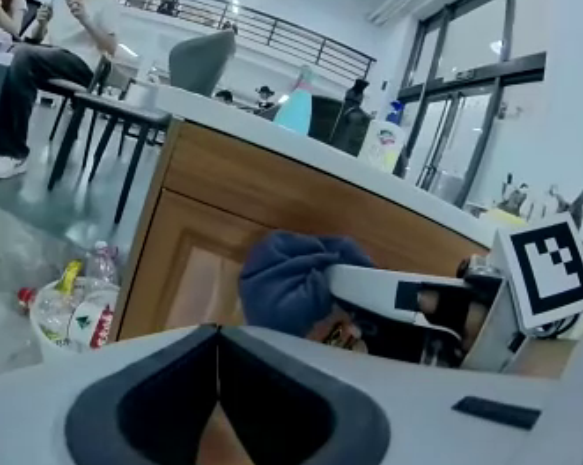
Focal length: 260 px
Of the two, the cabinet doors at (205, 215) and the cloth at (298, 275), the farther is the cabinet doors.
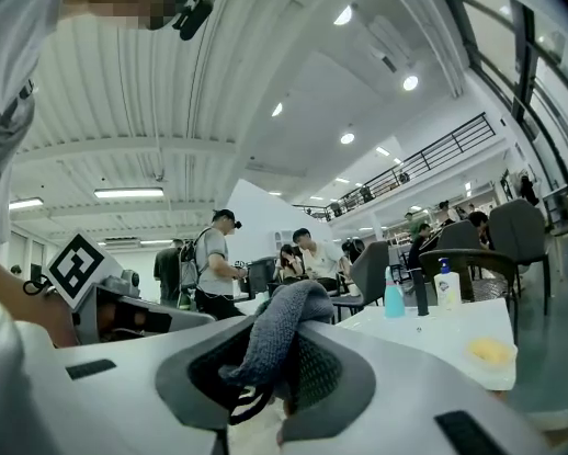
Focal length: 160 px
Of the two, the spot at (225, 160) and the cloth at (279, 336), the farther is the spot at (225, 160).
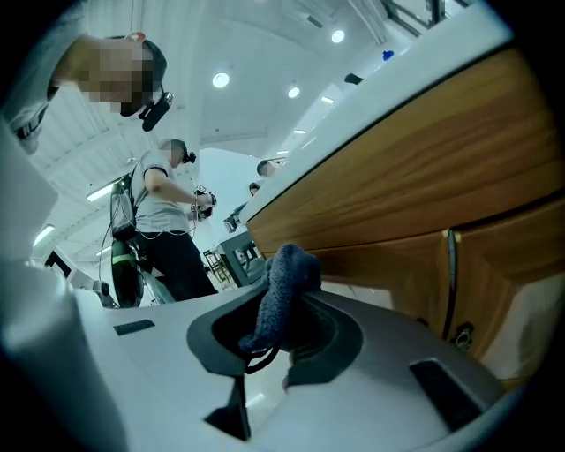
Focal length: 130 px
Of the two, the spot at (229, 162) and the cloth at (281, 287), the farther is the spot at (229, 162).
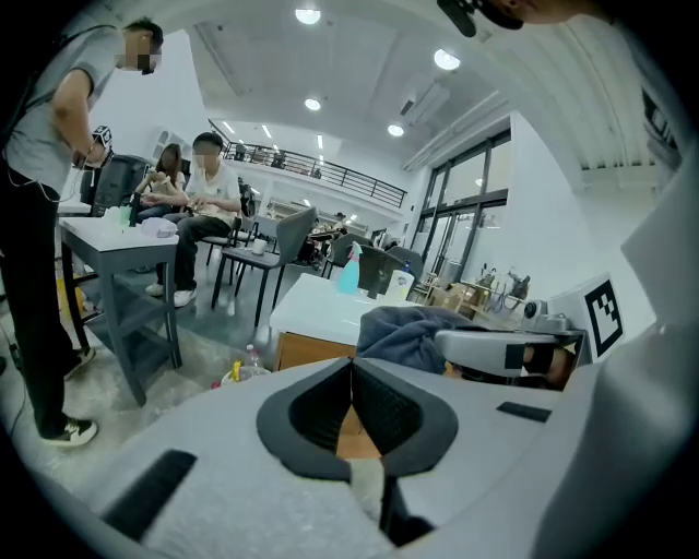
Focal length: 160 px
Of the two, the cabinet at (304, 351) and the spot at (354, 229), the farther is the spot at (354, 229).
